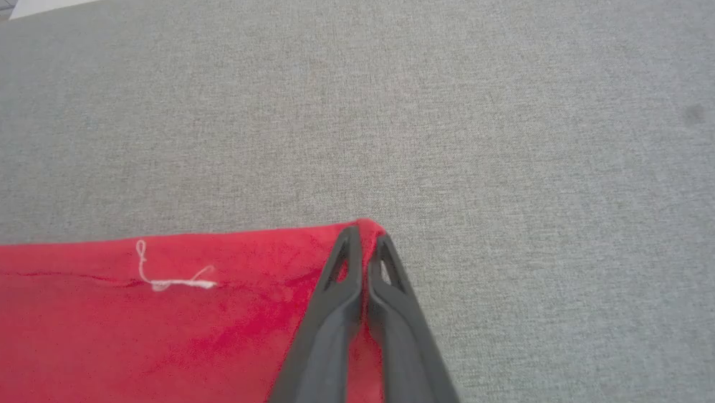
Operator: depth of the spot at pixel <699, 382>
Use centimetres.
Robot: 15.0cm
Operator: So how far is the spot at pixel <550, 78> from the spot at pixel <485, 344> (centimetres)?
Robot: 16.0cm
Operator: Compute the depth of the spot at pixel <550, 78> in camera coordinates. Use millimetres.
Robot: 214mm
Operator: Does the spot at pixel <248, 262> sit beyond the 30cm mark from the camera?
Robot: no
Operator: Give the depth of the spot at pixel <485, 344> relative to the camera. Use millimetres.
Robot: 158mm
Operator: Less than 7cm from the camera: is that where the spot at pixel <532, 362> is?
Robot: no
